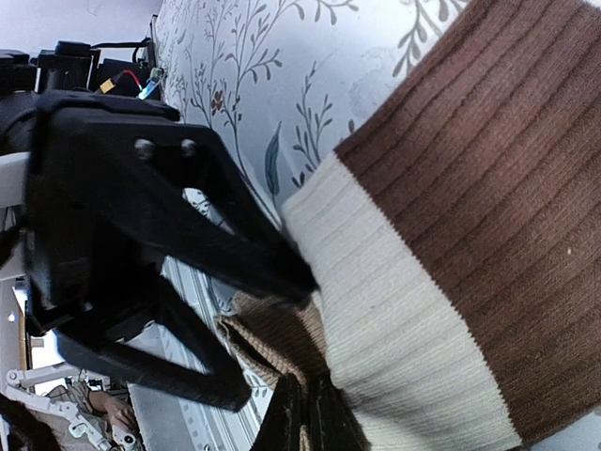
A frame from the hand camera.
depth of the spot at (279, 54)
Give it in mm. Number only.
124
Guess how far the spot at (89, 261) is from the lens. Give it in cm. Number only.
9.6
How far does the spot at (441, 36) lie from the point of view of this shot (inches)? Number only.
2.7
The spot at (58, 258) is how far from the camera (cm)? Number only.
8.1
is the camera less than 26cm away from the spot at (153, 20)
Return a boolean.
false
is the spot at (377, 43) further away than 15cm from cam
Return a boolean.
false
